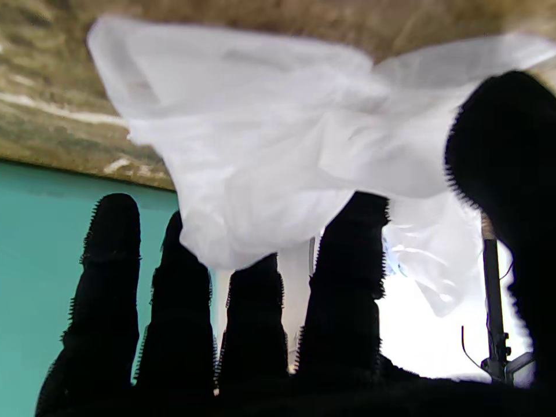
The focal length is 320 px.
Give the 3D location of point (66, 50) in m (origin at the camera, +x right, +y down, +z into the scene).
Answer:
(-0.053, -0.039, 0.074)

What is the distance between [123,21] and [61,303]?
170 millimetres

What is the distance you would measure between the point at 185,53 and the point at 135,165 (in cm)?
12.4

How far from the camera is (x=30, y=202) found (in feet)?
0.550

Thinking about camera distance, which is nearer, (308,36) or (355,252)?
(308,36)

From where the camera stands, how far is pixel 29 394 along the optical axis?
0.155 meters

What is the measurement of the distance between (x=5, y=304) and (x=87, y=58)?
0.151m

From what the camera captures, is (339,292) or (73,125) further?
(73,125)

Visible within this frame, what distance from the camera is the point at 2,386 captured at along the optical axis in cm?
14.8

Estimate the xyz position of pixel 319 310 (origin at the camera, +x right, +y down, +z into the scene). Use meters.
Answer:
(0.012, 0.030, 0.095)

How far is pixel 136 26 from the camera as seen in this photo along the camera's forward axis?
0.067 meters

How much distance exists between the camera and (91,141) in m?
0.135

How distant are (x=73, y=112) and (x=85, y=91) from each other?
0.063ft

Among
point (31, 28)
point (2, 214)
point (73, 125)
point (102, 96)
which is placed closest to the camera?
point (31, 28)

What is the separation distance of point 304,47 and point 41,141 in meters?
0.130

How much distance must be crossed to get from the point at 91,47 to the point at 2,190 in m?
0.140

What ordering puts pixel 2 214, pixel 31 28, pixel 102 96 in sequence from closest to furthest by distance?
pixel 31 28, pixel 102 96, pixel 2 214

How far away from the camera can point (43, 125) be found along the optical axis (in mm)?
119

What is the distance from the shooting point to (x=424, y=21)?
7.0 cm

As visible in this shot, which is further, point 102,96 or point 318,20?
point 102,96

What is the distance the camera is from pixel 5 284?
0.155 meters

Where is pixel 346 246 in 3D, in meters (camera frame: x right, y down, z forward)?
(0.021, 0.012, 0.101)

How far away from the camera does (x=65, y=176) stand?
0.184 m
